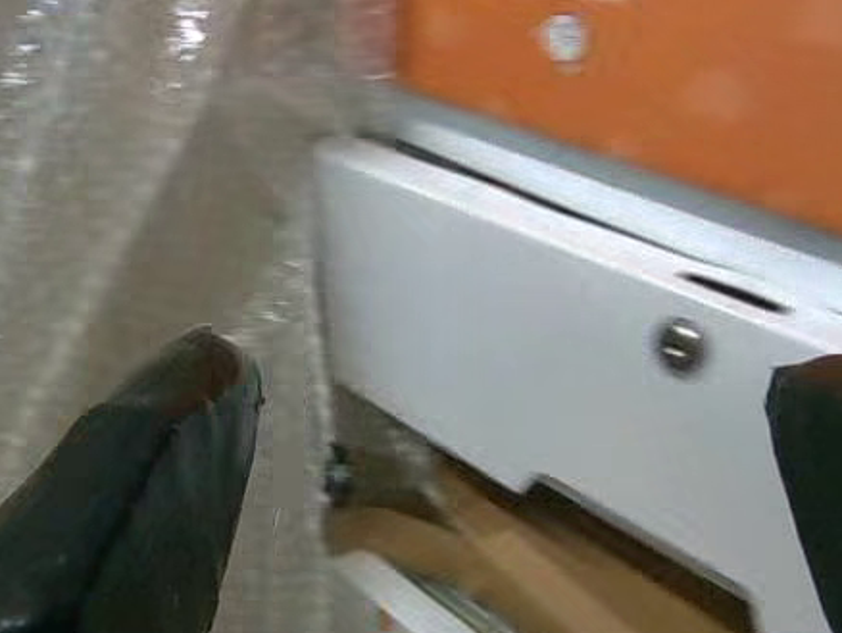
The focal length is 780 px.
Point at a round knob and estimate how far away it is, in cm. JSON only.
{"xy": [683, 345], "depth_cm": 28.3}
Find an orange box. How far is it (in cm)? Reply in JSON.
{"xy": [708, 27], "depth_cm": 24.6}
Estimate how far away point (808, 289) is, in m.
0.27
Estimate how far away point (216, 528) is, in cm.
8.4
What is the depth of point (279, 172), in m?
0.33
